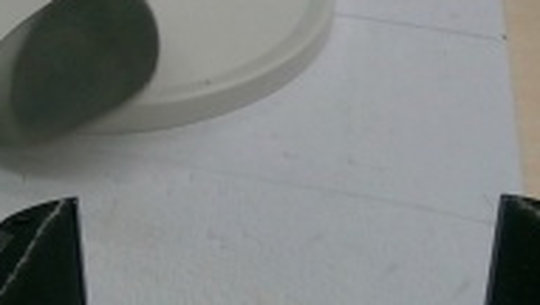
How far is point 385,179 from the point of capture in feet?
0.758

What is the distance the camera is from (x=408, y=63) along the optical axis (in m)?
0.288

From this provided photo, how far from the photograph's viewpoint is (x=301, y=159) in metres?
0.236

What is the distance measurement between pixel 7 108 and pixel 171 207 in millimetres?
72

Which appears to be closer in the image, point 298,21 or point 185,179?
point 185,179

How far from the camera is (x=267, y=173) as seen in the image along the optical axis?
0.229 meters

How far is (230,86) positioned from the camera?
0.250 meters

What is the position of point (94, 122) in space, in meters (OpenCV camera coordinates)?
(-0.068, -0.011, 0.234)

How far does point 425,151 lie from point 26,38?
15.8cm

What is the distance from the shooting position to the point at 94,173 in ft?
0.731

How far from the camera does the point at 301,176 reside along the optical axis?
0.753ft

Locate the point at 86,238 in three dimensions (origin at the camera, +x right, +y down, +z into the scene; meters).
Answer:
(-0.062, 0.029, 0.200)

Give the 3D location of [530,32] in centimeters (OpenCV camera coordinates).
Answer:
(13.8, -6.3, 34.8)

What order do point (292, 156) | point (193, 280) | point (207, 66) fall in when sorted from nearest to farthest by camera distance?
1. point (193, 280)
2. point (292, 156)
3. point (207, 66)

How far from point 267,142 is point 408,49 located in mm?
96

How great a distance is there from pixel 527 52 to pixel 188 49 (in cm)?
17.9

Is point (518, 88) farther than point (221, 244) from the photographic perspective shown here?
Yes

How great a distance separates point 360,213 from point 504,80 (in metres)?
0.111

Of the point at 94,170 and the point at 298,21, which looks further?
the point at 298,21

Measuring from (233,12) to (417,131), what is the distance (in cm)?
10.1

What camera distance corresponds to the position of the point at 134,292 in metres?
0.186

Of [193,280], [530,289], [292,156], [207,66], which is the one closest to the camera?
[530,289]

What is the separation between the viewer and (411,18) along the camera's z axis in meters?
0.318
